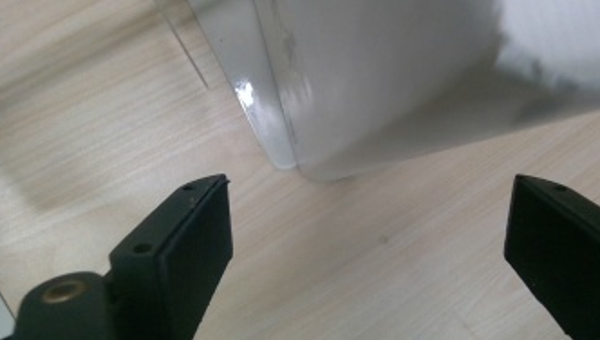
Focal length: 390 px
farther object (the point at (543, 254) | the point at (2, 114))	the point at (2, 114)
3D distance between the point at (2, 114) and the point at (398, 165)	237 millimeters
measured depth of the point at (353, 194)	256 millimeters
estimated 3D distance, the point at (416, 179) to the point at (543, 254)	182 millimeters
range to the point at (398, 165)	260 millimeters
est. distance the point at (26, 122) to the point at (353, 194)	197 millimeters
